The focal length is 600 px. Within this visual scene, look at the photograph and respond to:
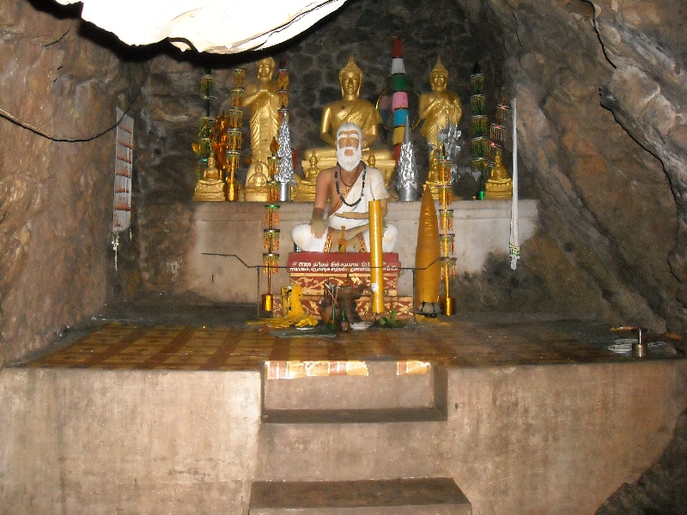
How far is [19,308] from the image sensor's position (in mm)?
3531

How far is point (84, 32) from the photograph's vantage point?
3990mm

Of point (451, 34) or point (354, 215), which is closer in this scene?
point (354, 215)

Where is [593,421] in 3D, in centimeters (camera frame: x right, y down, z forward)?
(137, 90, 328)

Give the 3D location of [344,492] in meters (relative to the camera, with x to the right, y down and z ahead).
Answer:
(0.01, 1.17, 2.98)

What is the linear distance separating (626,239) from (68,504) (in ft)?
13.1

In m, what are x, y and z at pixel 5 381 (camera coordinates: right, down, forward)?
(-1.70, 0.63, 3.02)

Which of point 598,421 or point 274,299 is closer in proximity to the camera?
point 598,421

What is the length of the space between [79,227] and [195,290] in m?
1.76

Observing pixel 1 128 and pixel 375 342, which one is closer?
pixel 1 128

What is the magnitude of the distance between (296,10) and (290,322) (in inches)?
106

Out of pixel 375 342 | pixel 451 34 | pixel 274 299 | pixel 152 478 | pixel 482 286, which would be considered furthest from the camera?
pixel 451 34

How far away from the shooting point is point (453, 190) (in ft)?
22.1

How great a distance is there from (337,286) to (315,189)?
4.67 feet

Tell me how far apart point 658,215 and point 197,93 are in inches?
192

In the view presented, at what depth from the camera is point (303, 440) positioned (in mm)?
3117

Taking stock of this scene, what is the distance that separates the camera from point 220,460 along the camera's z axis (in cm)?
311

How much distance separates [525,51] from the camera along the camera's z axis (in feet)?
16.1

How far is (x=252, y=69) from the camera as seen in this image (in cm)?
693

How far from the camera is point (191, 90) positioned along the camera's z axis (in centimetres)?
668

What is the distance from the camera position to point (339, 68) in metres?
7.21

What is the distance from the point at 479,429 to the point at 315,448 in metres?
0.88

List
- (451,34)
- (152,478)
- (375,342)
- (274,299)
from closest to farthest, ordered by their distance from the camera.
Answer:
(152,478) → (375,342) → (274,299) → (451,34)
